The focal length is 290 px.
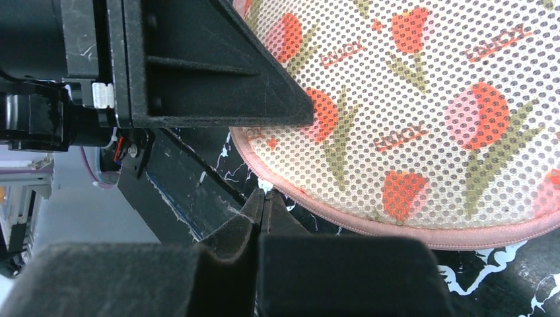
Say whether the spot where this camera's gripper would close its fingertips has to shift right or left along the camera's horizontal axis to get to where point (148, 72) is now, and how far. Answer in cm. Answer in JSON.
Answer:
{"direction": "left", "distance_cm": 4.1}

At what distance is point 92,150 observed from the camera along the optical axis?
49.5 centimetres

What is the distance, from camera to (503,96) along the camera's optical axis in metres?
0.113

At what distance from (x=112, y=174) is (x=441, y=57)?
18.52 inches

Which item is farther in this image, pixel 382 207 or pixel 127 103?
pixel 382 207

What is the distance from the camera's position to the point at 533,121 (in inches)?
4.24

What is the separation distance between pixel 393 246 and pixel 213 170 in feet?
0.918

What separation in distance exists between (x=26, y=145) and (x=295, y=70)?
350mm

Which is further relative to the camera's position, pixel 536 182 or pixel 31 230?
pixel 31 230

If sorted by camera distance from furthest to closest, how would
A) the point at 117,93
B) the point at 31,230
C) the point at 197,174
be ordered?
the point at 31,230 > the point at 197,174 > the point at 117,93

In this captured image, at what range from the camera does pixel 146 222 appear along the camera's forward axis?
0.376 m

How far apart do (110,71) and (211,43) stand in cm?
4.0

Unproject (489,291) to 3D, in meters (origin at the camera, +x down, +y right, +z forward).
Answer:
(0.071, 0.114, 0.154)

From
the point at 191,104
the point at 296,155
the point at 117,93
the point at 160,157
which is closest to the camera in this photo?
the point at 117,93

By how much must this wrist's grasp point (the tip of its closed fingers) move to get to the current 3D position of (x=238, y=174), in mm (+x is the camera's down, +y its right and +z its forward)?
(-5, -33, 124)

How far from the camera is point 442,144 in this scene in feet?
0.384

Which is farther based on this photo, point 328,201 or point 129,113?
point 328,201

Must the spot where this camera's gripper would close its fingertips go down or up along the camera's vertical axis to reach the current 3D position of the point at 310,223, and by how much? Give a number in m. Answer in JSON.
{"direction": "down", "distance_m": 0.031}

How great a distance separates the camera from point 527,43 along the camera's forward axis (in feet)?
0.366

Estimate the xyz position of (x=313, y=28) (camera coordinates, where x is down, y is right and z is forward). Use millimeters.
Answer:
(-71, 18, 153)

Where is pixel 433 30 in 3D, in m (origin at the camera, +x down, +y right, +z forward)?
(-0.060, 0.069, 0.129)

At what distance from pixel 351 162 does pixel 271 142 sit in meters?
0.041

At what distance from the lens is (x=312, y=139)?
14.1cm

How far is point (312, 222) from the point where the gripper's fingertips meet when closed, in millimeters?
86

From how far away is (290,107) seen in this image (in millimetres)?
136

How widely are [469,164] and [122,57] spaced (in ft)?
0.442

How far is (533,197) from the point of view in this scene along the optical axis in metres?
0.104
